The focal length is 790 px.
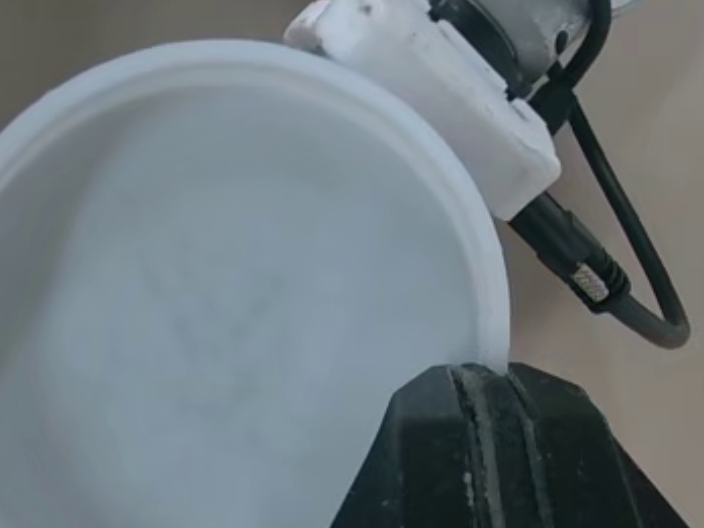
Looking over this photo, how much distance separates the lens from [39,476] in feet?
0.338

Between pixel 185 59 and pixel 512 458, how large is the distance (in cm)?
6.4

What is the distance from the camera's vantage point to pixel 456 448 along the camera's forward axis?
0.226ft

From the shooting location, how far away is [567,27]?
198 mm

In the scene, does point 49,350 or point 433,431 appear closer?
point 433,431

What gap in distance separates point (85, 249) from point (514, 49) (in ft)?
0.410

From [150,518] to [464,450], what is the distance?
0.185 ft

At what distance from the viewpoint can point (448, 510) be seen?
0.063 m

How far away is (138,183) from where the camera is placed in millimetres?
109

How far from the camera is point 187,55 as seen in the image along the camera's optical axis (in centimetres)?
10.2

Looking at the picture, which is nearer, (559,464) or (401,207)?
(559,464)

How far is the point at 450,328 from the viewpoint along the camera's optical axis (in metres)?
0.105

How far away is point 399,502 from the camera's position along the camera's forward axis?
6.4 centimetres

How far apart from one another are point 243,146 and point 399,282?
2.8 centimetres

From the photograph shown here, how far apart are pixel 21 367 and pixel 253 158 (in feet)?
0.136

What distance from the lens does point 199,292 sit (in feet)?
0.379

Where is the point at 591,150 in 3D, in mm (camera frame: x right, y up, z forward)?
(73, 34, 239)

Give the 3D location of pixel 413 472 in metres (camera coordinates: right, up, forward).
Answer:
(0.005, -0.018, 0.067)

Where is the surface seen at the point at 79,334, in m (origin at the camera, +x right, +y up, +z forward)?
(-0.037, -0.010, 0.111)

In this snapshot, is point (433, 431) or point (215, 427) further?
point (215, 427)

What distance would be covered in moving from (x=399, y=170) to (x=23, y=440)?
0.060m
